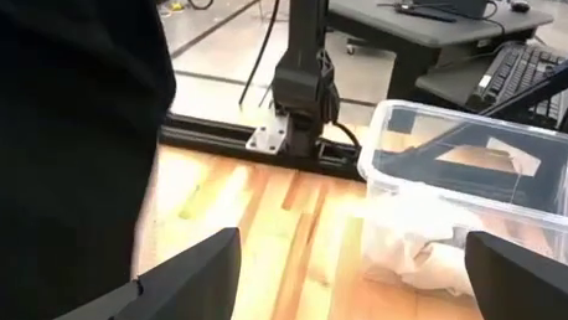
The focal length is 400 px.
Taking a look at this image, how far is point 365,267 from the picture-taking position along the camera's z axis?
0.444 metres

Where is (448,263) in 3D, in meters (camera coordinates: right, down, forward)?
(0.172, 0.108, 0.402)

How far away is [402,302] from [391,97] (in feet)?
1.853

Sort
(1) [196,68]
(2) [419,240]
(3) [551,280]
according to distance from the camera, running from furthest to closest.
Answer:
(1) [196,68]
(2) [419,240]
(3) [551,280]

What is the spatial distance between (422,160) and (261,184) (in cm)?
22.8

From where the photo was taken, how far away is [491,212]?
341 millimetres

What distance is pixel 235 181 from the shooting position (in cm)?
58.7

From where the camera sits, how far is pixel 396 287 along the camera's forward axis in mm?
440

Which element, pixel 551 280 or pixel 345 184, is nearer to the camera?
pixel 551 280

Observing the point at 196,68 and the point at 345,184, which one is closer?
the point at 345,184

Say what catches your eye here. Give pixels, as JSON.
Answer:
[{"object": "hanging cloth", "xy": [30, 135]}]

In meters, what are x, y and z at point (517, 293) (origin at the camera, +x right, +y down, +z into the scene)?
(0.049, 0.028, 0.079)

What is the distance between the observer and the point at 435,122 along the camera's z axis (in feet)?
1.599

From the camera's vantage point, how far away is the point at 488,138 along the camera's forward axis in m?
0.479

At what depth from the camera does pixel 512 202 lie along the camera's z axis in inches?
19.97

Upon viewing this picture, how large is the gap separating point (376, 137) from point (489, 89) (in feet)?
1.303

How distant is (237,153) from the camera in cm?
63.1

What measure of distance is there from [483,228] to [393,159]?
182mm
